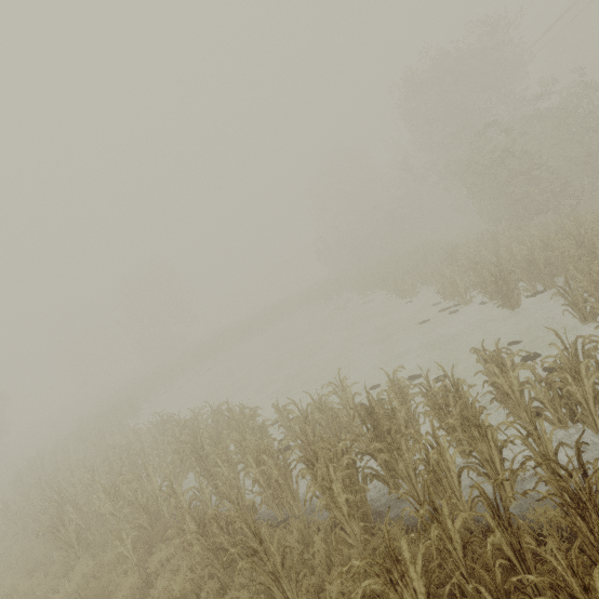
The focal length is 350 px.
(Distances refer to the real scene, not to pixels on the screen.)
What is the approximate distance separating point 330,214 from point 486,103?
94.0 feet

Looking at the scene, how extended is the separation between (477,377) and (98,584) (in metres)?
10.6

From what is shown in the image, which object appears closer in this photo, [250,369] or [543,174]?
[543,174]

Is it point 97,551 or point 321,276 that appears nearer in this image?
point 97,551

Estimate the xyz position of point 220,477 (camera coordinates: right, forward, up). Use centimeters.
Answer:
(-193, 831, -427)

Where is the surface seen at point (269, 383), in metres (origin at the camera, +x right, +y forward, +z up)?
(-1.68, 19.15, -4.62)

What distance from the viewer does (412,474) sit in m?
6.27

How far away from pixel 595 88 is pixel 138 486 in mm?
27236

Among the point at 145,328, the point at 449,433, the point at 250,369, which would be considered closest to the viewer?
the point at 449,433

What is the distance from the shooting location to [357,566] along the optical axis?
12.6 feet

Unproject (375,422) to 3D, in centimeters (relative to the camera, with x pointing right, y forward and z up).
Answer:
(161, 751, -261)

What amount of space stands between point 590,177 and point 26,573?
31.3m

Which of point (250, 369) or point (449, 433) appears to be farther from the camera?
point (250, 369)

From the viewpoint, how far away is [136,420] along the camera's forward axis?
976 inches

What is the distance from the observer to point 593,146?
19.6 m

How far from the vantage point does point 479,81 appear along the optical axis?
25797 millimetres

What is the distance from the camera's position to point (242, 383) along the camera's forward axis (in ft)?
70.7

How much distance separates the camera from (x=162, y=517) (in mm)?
9446

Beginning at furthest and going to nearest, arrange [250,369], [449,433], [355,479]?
[250,369]
[449,433]
[355,479]
